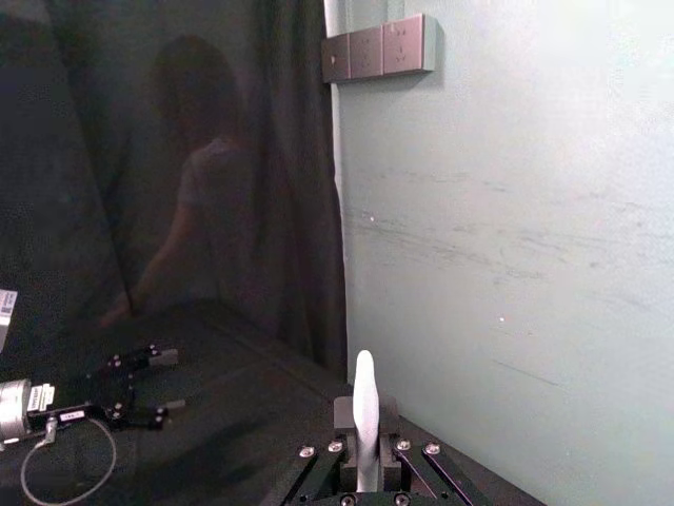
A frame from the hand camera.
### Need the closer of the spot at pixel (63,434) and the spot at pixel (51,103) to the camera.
spot at pixel (63,434)

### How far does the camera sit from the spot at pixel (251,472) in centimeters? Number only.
49.7

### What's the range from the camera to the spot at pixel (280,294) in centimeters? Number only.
105.0

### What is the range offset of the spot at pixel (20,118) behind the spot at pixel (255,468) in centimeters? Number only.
20.6

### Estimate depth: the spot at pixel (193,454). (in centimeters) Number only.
52.5

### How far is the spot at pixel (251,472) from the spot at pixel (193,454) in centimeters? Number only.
8.5

